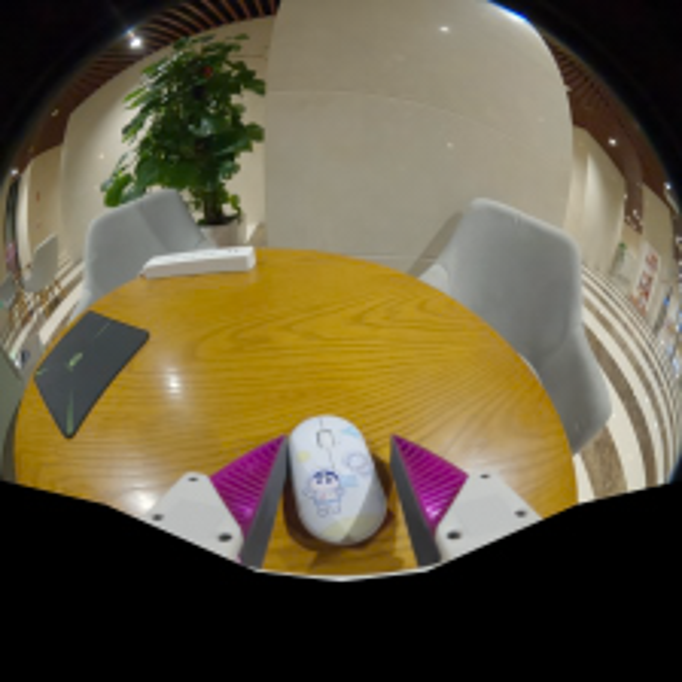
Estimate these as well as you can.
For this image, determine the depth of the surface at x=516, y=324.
802 millimeters
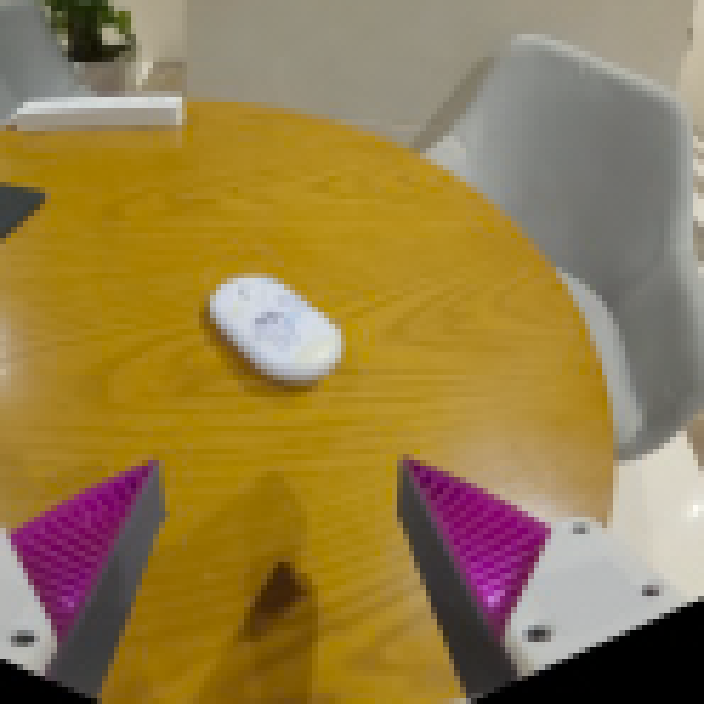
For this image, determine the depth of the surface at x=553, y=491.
288 millimeters
